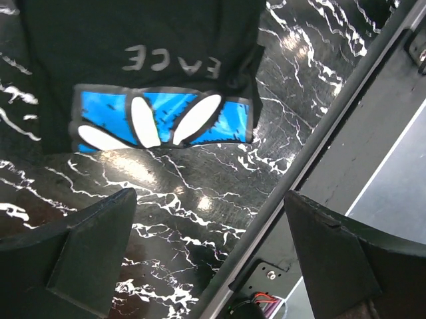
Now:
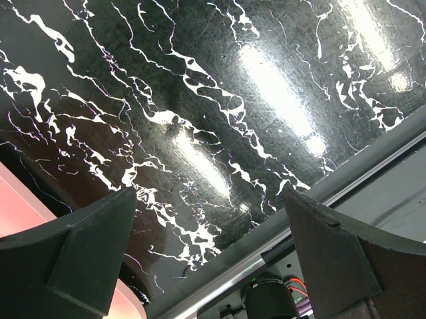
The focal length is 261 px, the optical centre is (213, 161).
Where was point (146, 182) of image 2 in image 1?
[122, 277]
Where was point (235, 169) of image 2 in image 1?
[187, 241]
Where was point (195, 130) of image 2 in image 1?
[147, 228]
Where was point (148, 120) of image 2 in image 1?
hidden
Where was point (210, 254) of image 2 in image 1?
[191, 304]
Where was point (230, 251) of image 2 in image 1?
[206, 292]
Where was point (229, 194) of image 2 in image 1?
[189, 258]
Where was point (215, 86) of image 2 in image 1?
[151, 193]
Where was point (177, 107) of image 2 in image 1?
hidden
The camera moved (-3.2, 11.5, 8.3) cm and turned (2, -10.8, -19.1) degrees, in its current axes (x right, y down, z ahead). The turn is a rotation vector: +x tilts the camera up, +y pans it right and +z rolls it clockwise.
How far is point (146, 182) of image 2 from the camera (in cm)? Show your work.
In image 1: (122, 277)
Lens distortion: small
Without the rotation = (122, 277) rotated by (-2, 10.8, 19.1) degrees = (140, 254)
Parallax in y = 254 − 182 = 72 px
Pixels from centre = 254 − 161 = 93 px
Depth = (focal length × move down − pixels from centre × move ahead) ÷ parallax = (261 × 11.5 − 93 × 8.3) ÷ 72 = (3001.5 − 771.9) ÷ 72 = 2229.6 ÷ 72 = 31.0 cm
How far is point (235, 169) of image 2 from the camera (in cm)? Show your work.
In image 1: (187, 241)
Lens distortion: small
Without the rotation = (187, 241) rotated by (-2, 10.8, 19.1) degrees = (209, 245)
Parallax in y = 245 − 169 = 76 px
Pixels from centre = 245 − 161 = 84 px
Depth = (focal length × move down − pixels from centre × move ahead) ÷ parallax = (261 × 11.5 − 84 × 8.3) ÷ 76 = (3001.5 − 697.2) ÷ 76 = 2304.3 ÷ 76 = 30.3 cm
